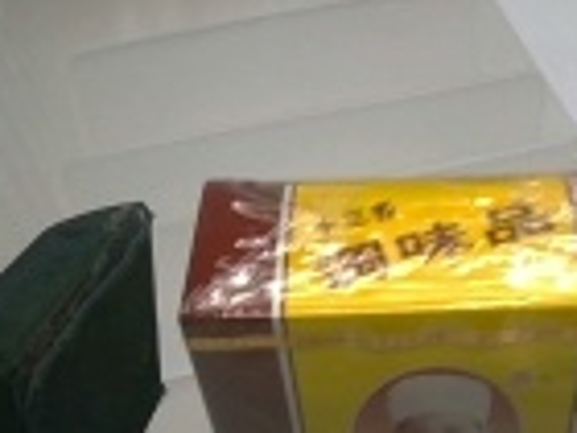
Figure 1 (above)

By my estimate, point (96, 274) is 0.08m from the camera.
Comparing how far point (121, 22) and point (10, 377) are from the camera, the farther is point (121, 22).
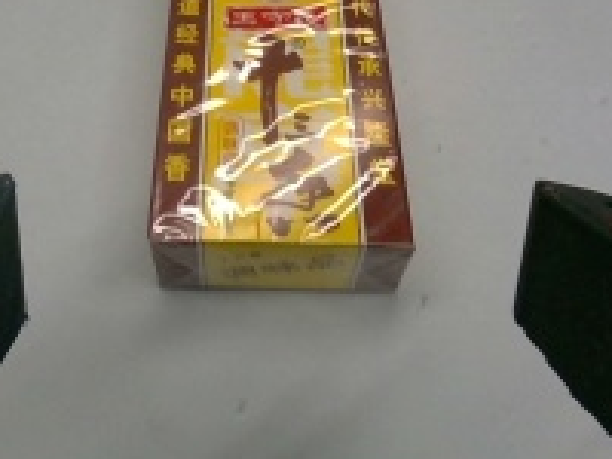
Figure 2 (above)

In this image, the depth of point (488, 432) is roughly 0.15m.
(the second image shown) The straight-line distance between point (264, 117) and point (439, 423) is 0.08m.
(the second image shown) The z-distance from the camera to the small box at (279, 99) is 0.16m.
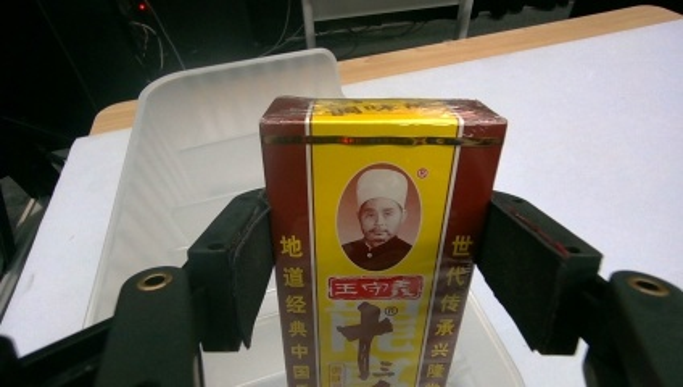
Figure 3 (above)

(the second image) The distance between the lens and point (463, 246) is 0.18m.
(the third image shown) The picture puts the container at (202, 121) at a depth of 0.24m.
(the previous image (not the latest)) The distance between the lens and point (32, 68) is 0.19m.
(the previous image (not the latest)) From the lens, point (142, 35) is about 0.20m away.
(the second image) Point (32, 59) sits 0.19m from the camera.
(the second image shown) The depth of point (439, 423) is 0.15m.
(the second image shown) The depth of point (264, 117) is 0.16m.
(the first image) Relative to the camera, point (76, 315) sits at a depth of 0.08m.
